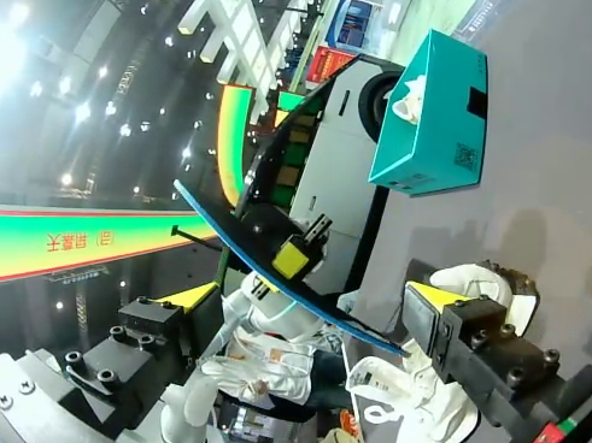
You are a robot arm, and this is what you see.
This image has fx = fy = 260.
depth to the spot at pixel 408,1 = 3.8 m
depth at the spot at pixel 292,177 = 2.8 m
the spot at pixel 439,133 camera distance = 0.4 m
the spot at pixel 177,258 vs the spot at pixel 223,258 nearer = The spot at pixel 223,258
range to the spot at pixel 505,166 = 0.3 m
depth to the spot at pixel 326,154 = 2.6 m
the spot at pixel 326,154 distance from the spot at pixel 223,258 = 1.6 m
